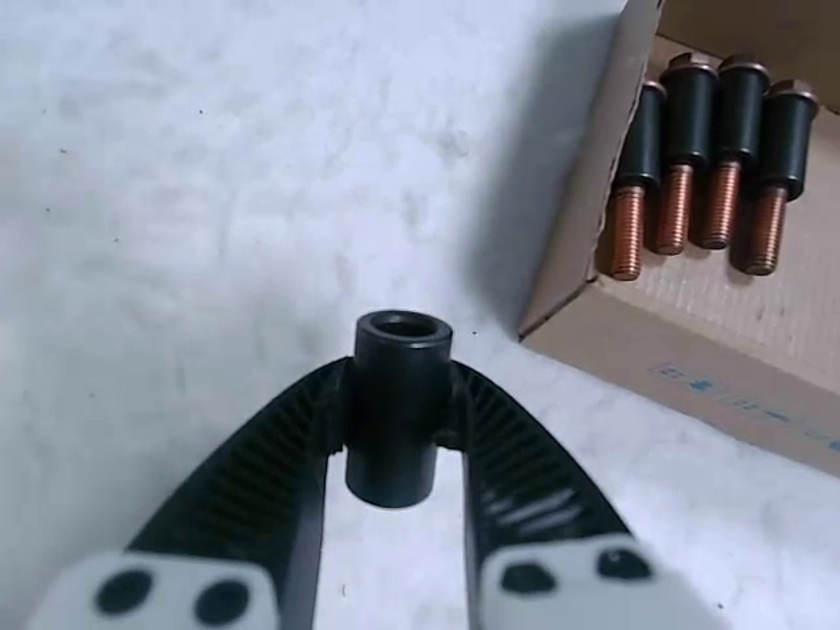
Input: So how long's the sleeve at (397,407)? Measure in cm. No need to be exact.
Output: It comes to about 4 cm.
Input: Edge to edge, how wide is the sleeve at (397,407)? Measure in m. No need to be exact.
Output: 0.02 m
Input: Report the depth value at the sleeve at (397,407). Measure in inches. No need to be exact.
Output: 5 in from the camera.
